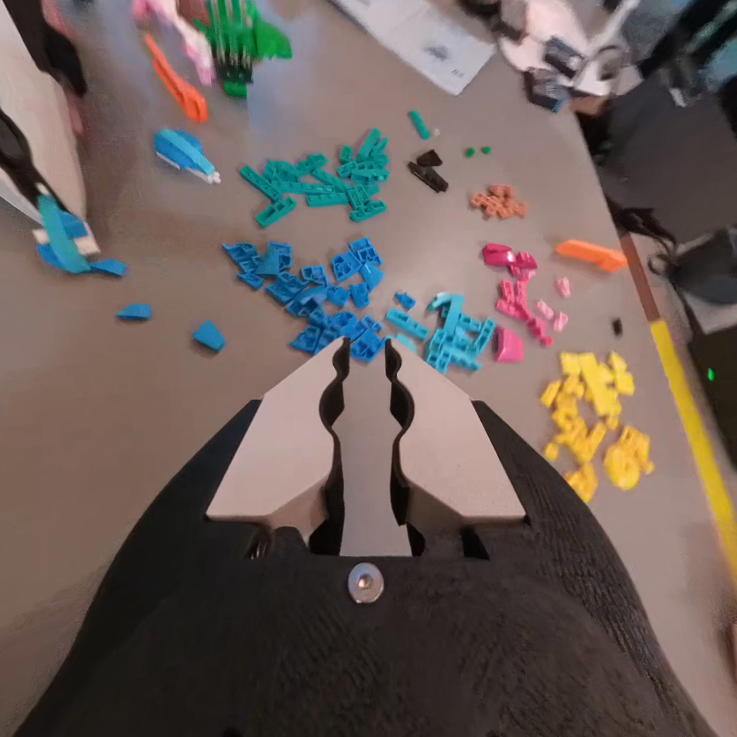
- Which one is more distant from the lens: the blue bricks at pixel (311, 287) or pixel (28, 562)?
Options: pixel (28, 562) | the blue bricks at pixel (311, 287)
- the blue bricks at pixel (311, 287)
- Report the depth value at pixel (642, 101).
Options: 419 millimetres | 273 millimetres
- 419 millimetres
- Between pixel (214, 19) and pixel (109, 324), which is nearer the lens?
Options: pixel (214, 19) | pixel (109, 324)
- pixel (109, 324)
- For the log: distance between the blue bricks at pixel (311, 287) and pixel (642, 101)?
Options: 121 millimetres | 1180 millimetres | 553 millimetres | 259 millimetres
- 553 millimetres
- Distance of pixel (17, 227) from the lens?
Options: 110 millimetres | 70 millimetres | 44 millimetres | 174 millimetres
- 174 millimetres
